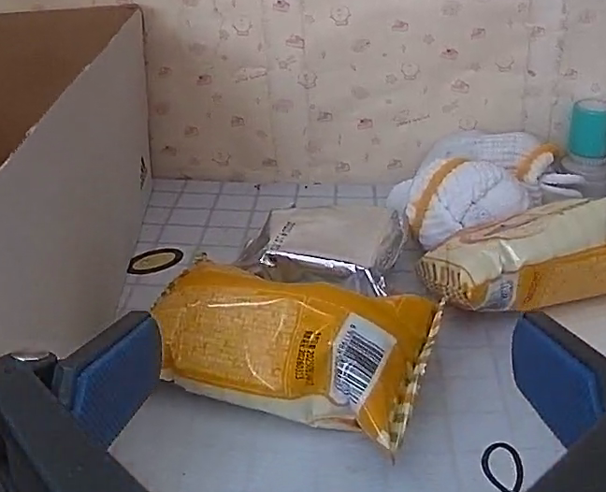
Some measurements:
The segment joining the open brown cardboard box @ [46, 193] and the pale yellow snack bag @ [551, 267] has a length of 20 cm.
In camera coordinates, the surface at [257, 13] has a depth of 39 cm.
The barcode @ [358, 362] lies at a distance from the silver foil pouch @ [336, 244] of about 10 cm.
